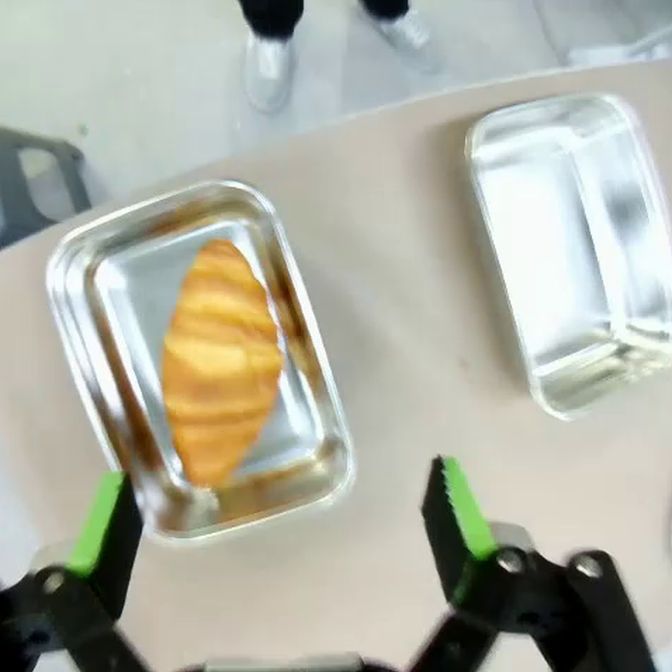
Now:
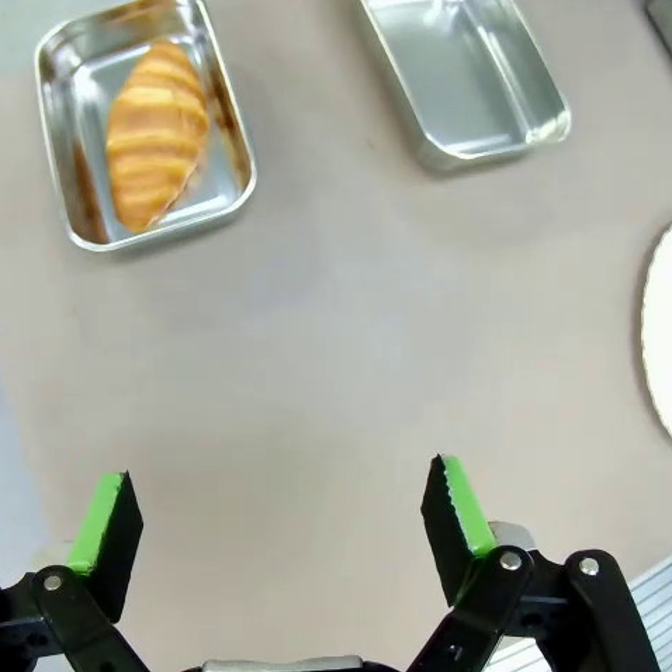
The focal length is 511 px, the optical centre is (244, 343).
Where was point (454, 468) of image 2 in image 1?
on the gripper
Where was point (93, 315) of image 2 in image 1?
[165, 549]
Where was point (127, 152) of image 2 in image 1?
[193, 421]
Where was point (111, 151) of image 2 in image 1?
[173, 413]
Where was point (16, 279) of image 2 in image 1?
[72, 511]
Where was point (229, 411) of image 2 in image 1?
[308, 621]
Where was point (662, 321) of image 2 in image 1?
out of view
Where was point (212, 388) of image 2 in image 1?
[292, 606]
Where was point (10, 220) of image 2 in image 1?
[51, 448]
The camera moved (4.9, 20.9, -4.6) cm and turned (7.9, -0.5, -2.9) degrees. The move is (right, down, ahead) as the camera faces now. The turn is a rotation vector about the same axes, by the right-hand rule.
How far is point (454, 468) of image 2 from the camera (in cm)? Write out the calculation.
Match in image 1: it moves with the camera, so can't triangulate
Depth: about 12.8 cm
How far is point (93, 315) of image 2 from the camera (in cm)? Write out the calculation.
Match in image 1: (165, 549)
Lens distortion: too large to triangulate
Depth: about 36.3 cm
